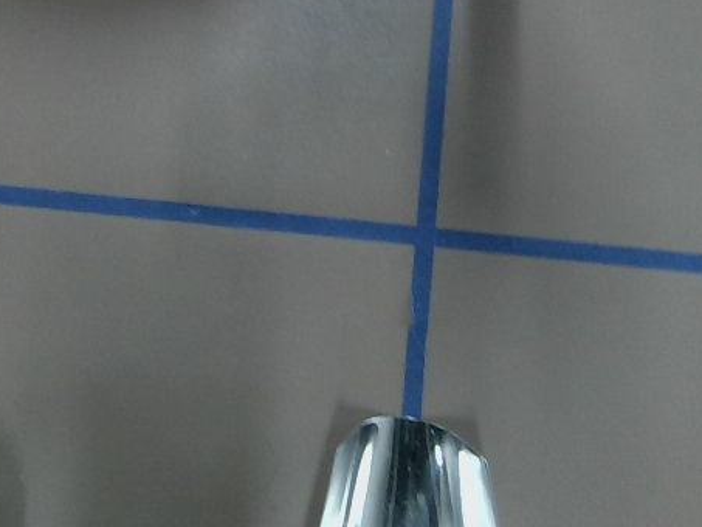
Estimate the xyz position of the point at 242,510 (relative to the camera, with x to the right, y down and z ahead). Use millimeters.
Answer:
(-53, 121, 353)

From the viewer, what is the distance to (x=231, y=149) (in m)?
0.37

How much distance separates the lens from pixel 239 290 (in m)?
0.36

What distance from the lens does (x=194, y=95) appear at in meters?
0.37

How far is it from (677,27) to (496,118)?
0.363ft

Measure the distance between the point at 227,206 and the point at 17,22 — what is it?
15.0cm

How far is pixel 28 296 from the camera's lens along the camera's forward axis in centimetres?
35.3

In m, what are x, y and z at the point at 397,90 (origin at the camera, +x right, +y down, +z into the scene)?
(0.024, -0.091, 0.374)

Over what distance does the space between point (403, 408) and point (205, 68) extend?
0.20 meters

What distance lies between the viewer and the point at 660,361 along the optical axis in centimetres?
37.4

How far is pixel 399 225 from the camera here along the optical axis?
0.37 m

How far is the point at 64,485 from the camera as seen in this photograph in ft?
1.14

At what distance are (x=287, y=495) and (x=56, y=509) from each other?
113mm

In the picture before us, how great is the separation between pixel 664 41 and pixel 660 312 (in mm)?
143

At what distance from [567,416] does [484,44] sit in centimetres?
19.5

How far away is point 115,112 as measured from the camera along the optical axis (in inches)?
14.29

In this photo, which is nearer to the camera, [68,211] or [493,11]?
[68,211]

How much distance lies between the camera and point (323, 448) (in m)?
0.36

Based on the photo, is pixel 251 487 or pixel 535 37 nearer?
pixel 251 487

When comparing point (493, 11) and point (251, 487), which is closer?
point (251, 487)

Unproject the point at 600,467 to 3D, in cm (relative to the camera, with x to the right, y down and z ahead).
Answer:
(12.2, 10.0, 36.7)
